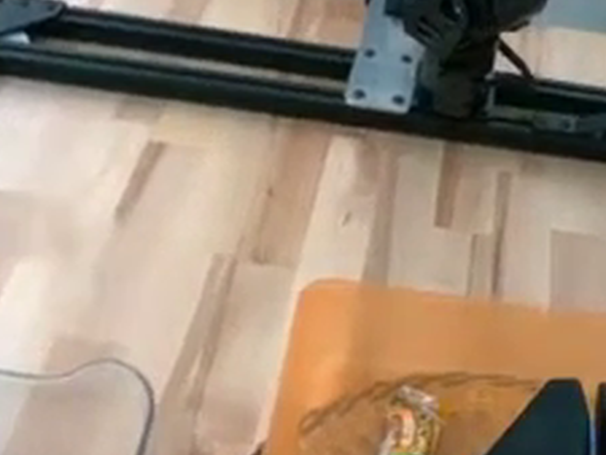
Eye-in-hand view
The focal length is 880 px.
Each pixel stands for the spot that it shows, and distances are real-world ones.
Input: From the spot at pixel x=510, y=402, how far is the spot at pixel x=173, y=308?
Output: Straight-line distance, the spot at pixel x=510, y=402 to the spot at pixel x=173, y=308: 223 millimeters.
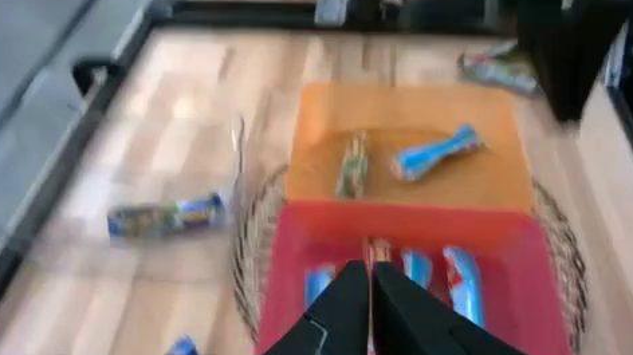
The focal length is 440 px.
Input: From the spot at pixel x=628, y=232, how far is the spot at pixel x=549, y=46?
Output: Straight-line distance, the spot at pixel x=628, y=232 to the spot at pixel x=549, y=46: 349 millimeters.
